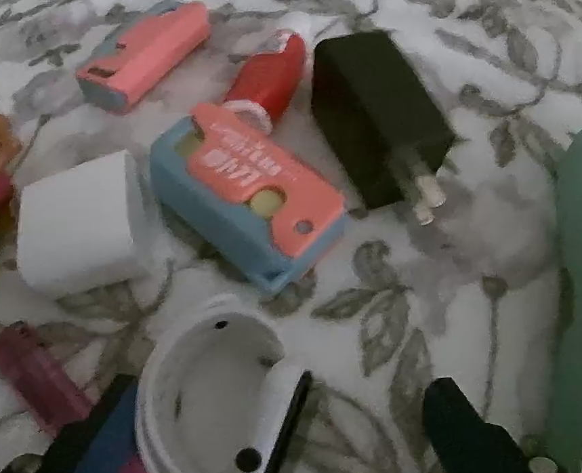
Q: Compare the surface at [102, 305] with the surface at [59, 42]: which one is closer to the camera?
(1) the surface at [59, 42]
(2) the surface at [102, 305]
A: 2
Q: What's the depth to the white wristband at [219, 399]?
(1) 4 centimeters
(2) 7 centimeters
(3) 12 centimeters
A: 3
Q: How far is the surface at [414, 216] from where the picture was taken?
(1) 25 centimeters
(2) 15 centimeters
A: 2
